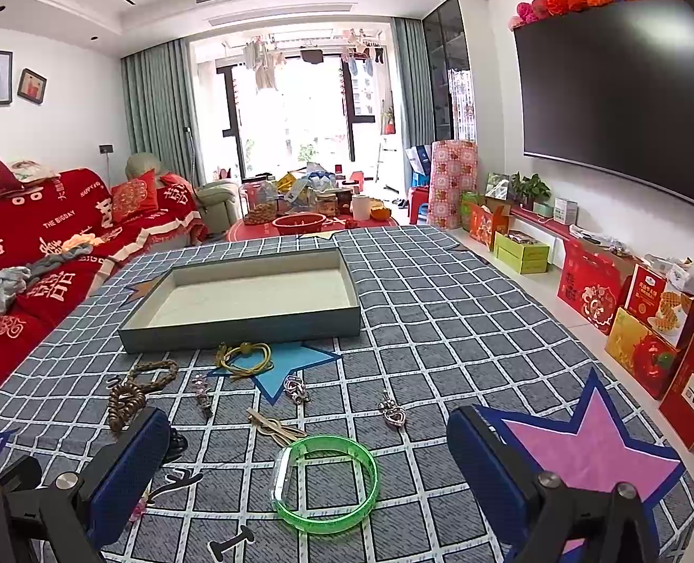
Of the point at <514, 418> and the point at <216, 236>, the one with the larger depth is the point at <216, 236>.
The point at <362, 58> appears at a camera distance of 154.0 in.
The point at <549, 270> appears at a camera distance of 75.7 in.
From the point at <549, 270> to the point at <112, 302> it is 90.5 in.
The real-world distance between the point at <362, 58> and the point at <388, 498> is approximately 197.1 in.
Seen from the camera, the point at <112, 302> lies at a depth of 19.0 in.
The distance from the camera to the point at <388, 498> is 7.1 in.
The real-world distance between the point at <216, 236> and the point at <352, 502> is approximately 112.0 in.
